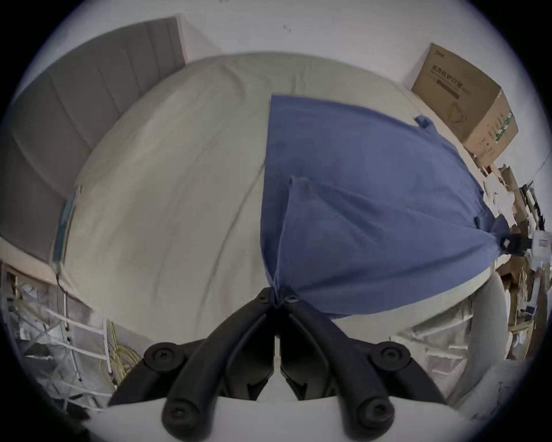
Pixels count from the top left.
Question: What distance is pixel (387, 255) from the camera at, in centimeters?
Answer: 18.3 centimeters from the camera.

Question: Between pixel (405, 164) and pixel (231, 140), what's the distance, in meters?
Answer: Around 0.311 meters, point to point.

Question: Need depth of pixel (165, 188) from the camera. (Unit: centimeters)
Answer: About 17.3 centimeters.

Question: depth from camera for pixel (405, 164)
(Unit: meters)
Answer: It's roughly 0.236 meters from the lens.

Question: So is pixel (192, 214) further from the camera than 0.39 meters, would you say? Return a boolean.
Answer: False

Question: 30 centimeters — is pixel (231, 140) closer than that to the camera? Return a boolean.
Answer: True

